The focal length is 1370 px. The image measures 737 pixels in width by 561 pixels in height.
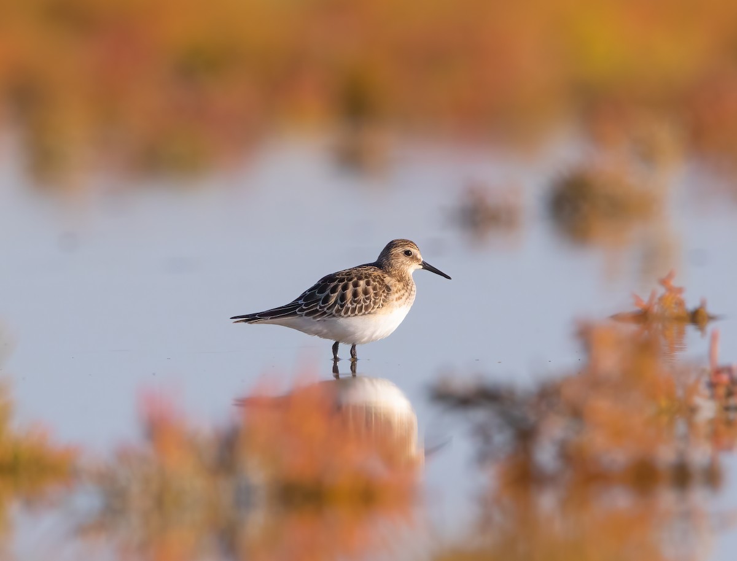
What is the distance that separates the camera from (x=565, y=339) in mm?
11648

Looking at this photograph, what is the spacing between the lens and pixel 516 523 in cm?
676

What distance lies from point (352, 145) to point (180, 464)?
2473cm

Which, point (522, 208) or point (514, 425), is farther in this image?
point (522, 208)

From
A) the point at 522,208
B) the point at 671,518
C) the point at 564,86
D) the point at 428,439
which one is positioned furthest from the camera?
the point at 564,86

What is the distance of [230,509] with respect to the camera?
6.98 metres

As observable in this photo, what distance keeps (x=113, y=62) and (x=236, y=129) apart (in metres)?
6.98

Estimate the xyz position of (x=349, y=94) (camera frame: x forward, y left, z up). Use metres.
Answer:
(37.00, 0.52, 5.03)

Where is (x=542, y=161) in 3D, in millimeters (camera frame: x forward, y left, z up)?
(27266, -3477, 2385)

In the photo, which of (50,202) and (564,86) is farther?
(564,86)

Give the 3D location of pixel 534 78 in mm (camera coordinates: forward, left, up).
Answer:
(40000, -4866, 5910)

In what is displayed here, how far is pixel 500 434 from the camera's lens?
7.62m

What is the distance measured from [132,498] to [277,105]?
30.8m

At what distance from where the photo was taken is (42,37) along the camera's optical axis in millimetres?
40594

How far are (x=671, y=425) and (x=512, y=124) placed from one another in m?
28.3

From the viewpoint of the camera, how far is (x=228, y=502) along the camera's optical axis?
23.0ft

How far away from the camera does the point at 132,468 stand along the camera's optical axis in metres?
6.95

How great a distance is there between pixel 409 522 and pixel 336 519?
1.20 feet

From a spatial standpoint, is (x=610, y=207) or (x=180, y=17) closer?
(x=610, y=207)

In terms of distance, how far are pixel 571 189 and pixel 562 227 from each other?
1.27m

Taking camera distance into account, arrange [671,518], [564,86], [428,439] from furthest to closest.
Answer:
[564,86] > [428,439] > [671,518]

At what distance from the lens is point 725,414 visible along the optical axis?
8.27m

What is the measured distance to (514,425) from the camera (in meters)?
7.51
